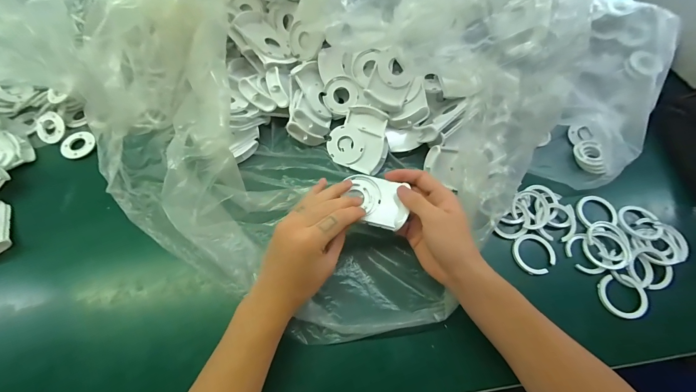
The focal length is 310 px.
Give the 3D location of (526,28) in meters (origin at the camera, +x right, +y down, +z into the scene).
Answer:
(0.231, -0.216, 0.399)

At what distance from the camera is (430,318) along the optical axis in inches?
13.23

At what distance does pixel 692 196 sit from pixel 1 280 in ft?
3.049

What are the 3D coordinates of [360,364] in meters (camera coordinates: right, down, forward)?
(0.014, 0.191, 0.348)

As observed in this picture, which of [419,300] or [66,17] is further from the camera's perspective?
[66,17]

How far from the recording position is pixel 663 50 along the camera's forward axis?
455mm

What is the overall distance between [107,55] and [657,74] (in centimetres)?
72.3

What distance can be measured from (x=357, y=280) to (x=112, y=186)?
33.5 cm

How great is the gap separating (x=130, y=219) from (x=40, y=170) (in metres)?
0.174

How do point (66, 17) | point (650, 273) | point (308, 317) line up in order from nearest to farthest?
point (308, 317), point (650, 273), point (66, 17)

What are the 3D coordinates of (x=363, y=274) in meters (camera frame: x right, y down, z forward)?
(0.018, 0.095, 0.374)

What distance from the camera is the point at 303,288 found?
29.8 centimetres

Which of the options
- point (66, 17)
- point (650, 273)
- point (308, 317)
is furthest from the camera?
point (66, 17)

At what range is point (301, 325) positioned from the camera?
0.347 meters

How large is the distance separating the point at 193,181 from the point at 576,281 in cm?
48.7

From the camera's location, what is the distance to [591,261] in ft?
1.277

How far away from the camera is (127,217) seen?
0.396 meters

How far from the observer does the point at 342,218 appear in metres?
0.301

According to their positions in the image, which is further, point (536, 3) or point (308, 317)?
point (536, 3)

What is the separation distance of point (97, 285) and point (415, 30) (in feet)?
1.652

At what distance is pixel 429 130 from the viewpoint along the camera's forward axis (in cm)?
40.6

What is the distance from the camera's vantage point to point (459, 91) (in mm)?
411
